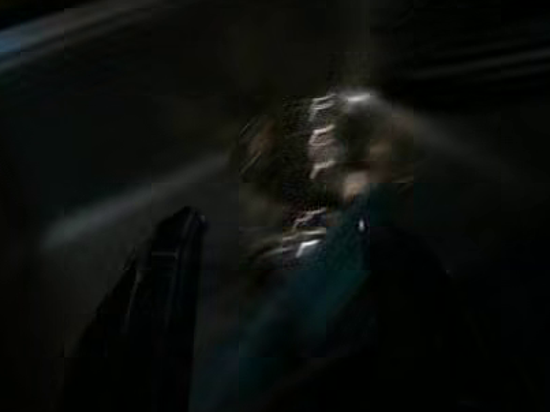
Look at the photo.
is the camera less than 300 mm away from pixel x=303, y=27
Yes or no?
No
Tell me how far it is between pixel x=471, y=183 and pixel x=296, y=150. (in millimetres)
172 mm
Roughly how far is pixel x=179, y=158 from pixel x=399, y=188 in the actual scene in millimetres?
219 mm
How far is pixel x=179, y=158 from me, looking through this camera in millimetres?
553 mm
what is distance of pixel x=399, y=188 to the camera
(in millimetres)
545 mm
